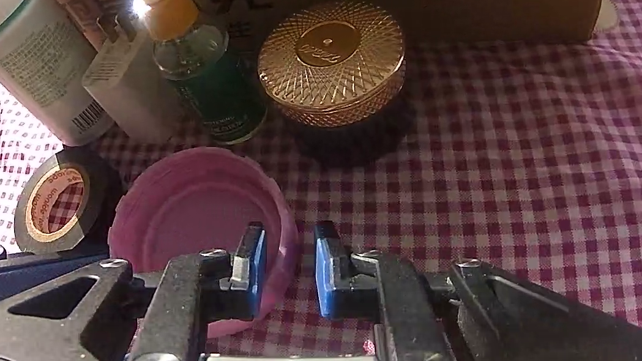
Between the pink lid @ (197, 198) and the gold lid @ (330, 66), which has the smaller pixel column number, counting from the image's left edge: the gold lid @ (330, 66) or the pink lid @ (197, 198)?
A) the pink lid
B) the gold lid
A) the pink lid
In the camera's image, would moving the pink lid @ (197, 198) straight to the left head it toward the gold lid @ (330, 66)?
A) yes
B) no
B) no
